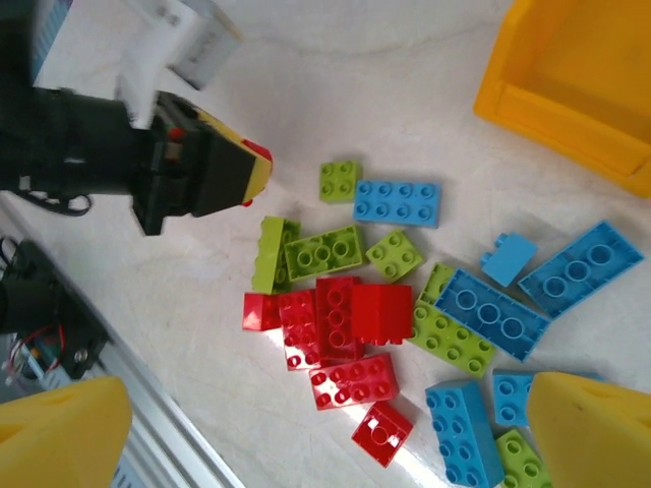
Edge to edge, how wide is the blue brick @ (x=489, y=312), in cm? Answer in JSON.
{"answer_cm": 3.0}
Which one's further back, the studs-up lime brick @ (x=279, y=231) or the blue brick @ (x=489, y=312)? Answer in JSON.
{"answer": "studs-up lime brick"}
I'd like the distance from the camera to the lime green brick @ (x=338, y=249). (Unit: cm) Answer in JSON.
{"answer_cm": 32.0}
